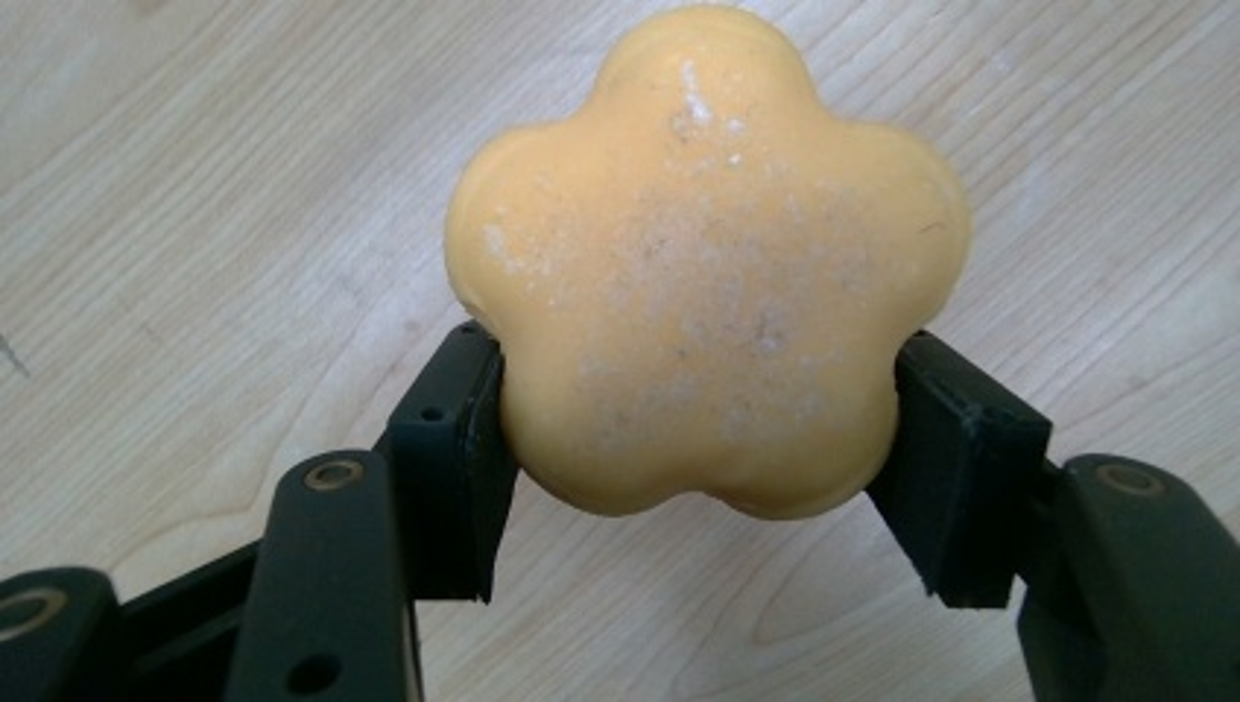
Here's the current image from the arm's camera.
To pick up the flower-shaped soap at (709, 244), how wide is it across? [centimetres]
6.4 cm
What's the range from the camera to the flower-shaped soap at (709, 244)? [centimetres]
7.5 cm
